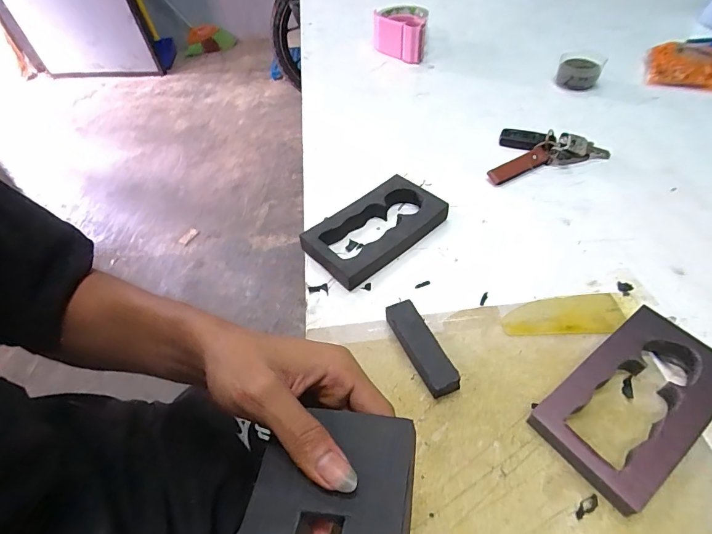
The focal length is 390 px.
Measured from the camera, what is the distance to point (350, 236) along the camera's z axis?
0.436 m

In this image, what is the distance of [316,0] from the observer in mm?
1017

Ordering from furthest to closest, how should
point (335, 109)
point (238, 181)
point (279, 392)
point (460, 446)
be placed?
point (238, 181) > point (335, 109) > point (460, 446) > point (279, 392)

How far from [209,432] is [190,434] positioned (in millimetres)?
19

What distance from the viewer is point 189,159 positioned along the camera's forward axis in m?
1.842

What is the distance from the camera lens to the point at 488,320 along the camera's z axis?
0.349 meters

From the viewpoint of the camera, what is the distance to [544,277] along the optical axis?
37.7cm

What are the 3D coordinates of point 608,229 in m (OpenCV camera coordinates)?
(0.262, -0.039, 0.405)

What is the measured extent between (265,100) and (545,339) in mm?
2274

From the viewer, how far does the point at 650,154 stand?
481 millimetres

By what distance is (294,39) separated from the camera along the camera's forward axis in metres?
2.045

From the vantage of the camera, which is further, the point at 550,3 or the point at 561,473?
the point at 550,3

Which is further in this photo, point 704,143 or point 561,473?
point 704,143

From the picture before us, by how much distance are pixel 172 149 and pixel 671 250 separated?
6.892ft

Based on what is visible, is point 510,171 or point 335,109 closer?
point 510,171

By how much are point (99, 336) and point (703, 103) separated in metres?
0.757

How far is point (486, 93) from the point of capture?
23.29 inches

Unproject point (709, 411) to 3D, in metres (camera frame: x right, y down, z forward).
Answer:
(0.246, 0.101, 0.272)

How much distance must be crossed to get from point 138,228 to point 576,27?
1.555 m

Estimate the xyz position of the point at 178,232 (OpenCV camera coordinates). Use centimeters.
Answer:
(-68.9, -13.3, 152.2)

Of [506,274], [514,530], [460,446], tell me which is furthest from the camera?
[506,274]

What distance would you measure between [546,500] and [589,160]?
1.289ft

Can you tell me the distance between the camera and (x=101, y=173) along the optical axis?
1.918 metres
